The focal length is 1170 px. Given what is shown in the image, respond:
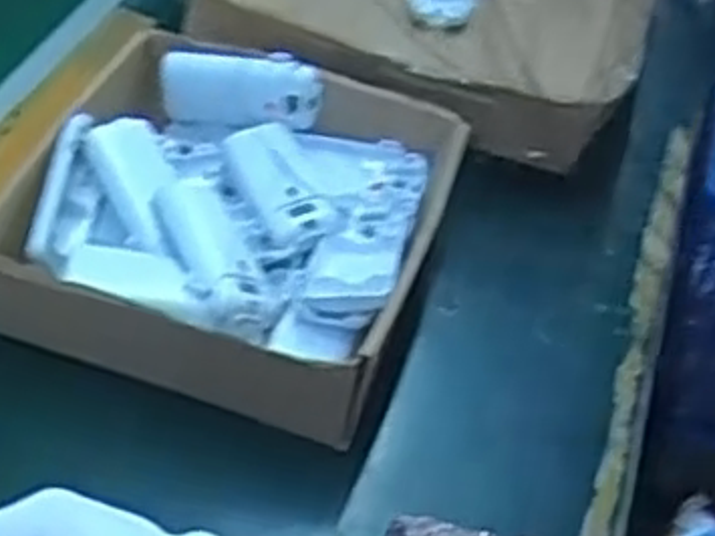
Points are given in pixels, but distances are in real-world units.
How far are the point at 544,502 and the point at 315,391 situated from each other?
4.98 inches

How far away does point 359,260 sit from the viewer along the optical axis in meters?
0.63

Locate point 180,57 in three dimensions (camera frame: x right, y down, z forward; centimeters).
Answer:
(-10.3, -12.3, 67.4)

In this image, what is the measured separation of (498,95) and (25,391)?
316mm

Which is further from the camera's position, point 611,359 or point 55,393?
point 611,359

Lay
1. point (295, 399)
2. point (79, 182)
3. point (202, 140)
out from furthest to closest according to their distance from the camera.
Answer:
point (202, 140), point (79, 182), point (295, 399)

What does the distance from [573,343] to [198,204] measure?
222mm

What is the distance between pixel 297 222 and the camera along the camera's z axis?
634mm

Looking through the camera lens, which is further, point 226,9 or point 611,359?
point 226,9

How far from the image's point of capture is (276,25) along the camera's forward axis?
0.72m

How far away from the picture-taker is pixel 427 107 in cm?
68.4

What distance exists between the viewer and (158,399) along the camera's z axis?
1.935 ft

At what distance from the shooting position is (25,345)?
590 mm

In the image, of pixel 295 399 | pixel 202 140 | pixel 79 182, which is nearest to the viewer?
pixel 295 399

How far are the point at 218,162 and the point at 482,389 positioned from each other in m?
0.20

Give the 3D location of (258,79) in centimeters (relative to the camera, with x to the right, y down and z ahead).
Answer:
(-5.7, -11.0, 67.6)

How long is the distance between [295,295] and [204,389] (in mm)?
70

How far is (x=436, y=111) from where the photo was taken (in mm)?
684

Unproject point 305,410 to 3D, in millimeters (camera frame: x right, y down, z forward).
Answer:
(-25, 67, 560)

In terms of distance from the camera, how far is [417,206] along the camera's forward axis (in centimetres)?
66.1

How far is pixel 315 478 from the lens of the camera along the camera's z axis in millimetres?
597

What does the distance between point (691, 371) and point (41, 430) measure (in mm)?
1036
